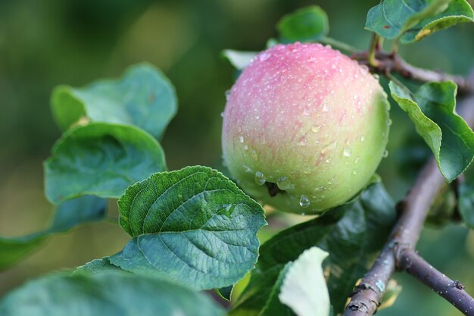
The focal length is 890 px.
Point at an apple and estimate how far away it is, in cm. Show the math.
Position in the image: (304, 127)
Endpoints: (260, 200), (347, 57)
Apparent size = sqrt((347 - 260)^2 + (200 - 57)^2) = 167 px
Physical size ≈ 6.7 cm
Depth = focal length * physical size / apparent size = 890 * 6.7 / 167 = 35.7 cm
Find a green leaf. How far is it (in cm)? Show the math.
Position in the image: (190, 228)
Endpoints: (120, 217), (257, 239)
Apparent size = sqrt((257 - 120)^2 + (239 - 217)^2) = 139 px
Physical size ≈ 5.2 cm
Depth = focal length * physical size / apparent size = 890 * 5.2 / 139 = 33.3 cm
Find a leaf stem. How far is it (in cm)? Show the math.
Position in the image: (338, 45)
Endpoints: (320, 39), (357, 51)
Apparent size = sqrt((357 - 320)^2 + (51 - 39)^2) = 39 px
Physical size ≈ 1.9 cm
Depth = focal length * physical size / apparent size = 890 * 1.9 / 39 = 43.4 cm
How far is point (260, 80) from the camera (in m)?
0.363
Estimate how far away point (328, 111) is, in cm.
35.2
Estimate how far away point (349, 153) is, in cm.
35.5
